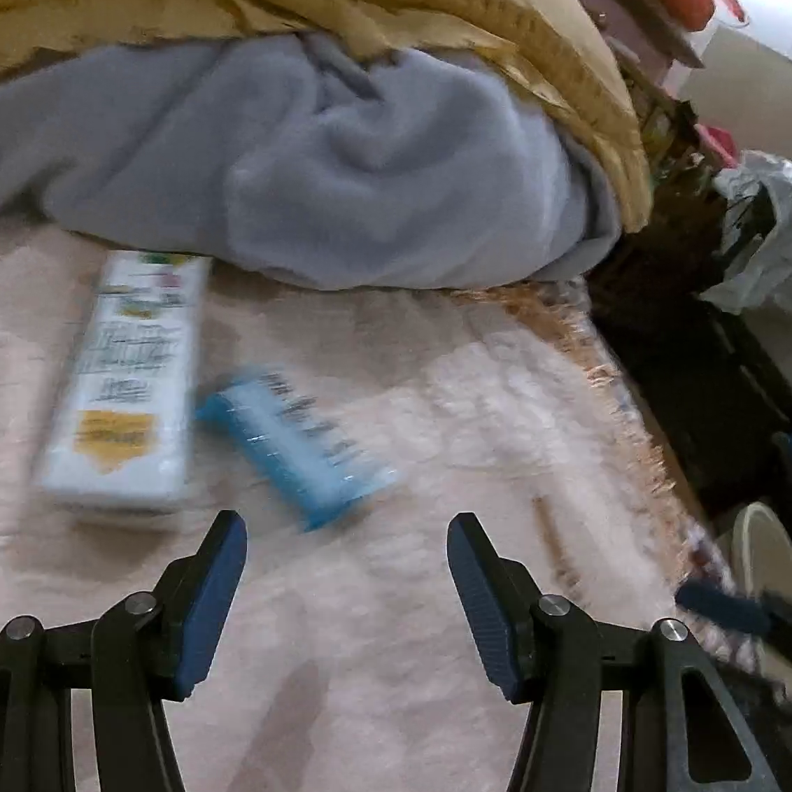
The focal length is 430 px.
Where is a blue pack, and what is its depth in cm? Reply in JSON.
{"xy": [318, 468], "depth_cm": 16.0}
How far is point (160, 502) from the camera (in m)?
0.120
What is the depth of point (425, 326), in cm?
24.6
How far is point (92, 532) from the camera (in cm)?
13.8
